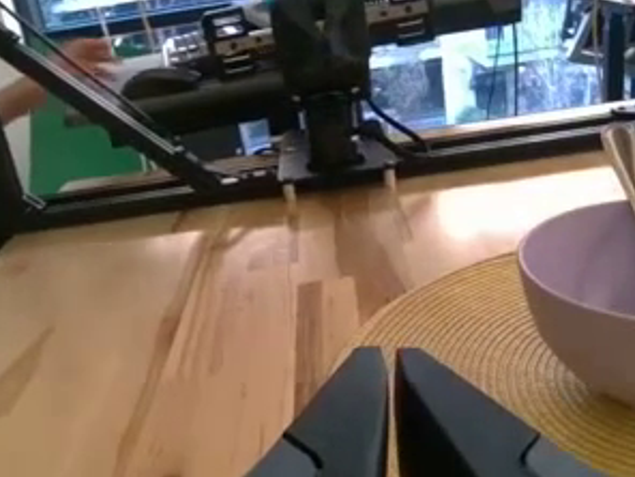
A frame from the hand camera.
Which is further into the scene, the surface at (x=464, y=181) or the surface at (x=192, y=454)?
The surface at (x=464, y=181).

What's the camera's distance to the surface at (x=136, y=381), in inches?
Approx. 17.4 in.

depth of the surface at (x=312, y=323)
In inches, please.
Approx. 18.9 in.

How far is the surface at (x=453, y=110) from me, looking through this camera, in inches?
Approx. 132.2 in.

